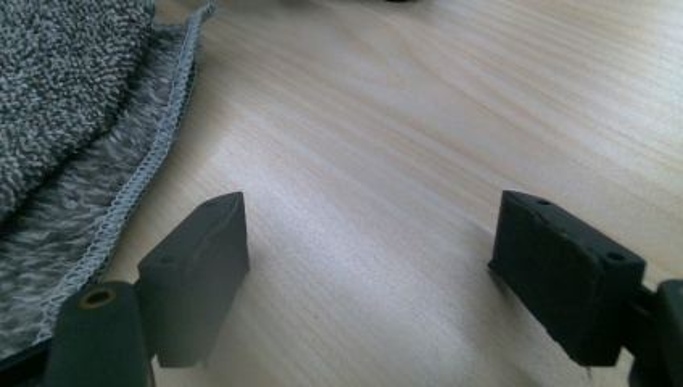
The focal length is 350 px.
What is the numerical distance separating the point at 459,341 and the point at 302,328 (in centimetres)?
4.2

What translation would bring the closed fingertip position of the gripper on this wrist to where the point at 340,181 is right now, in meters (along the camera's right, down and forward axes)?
(-0.009, -0.010, 0.003)

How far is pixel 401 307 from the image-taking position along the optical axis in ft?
0.314

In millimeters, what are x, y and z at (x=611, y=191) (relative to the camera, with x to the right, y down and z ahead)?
(87, -1, 112)

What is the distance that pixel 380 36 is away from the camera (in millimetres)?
151

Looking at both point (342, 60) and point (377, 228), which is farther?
point (342, 60)

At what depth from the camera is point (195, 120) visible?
0.425 ft

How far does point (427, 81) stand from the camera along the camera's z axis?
137 millimetres

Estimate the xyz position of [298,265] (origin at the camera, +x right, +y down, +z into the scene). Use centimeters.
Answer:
(-1.2, 2.1, 10.2)

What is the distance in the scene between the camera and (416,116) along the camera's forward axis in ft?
0.420

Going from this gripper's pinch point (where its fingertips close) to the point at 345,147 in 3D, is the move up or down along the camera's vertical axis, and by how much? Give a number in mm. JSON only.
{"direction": "up", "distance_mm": 22}

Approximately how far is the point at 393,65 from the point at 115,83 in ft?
0.330

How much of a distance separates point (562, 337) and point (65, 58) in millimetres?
157

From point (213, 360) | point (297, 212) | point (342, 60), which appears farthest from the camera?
point (342, 60)

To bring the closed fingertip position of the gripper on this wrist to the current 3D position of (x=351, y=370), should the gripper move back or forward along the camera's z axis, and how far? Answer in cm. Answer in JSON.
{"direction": "back", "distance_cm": 2.4}

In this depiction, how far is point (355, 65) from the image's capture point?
142mm

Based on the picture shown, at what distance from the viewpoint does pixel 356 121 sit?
0.127 m

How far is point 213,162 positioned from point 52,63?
0.191 ft

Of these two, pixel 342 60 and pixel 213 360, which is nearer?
pixel 213 360

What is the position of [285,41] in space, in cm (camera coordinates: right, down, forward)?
(-2.4, -6.5, 15.0)

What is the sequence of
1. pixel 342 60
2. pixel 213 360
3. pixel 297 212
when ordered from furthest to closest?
pixel 342 60
pixel 297 212
pixel 213 360

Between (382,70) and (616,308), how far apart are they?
110 mm

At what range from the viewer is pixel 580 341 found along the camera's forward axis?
0.210 feet

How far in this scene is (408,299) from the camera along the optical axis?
97mm

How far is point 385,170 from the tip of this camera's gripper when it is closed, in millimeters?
16

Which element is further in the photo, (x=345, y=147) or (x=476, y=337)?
(x=345, y=147)
